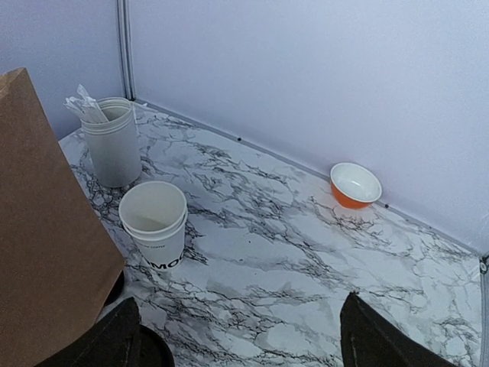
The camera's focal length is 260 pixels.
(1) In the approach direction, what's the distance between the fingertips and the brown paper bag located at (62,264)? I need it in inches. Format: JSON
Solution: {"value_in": 3.7}
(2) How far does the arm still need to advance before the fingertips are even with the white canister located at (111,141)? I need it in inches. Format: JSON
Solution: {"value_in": 14.4}
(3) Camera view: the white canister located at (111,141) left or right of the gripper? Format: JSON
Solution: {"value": "left"}
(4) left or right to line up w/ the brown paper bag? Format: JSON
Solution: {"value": "left"}
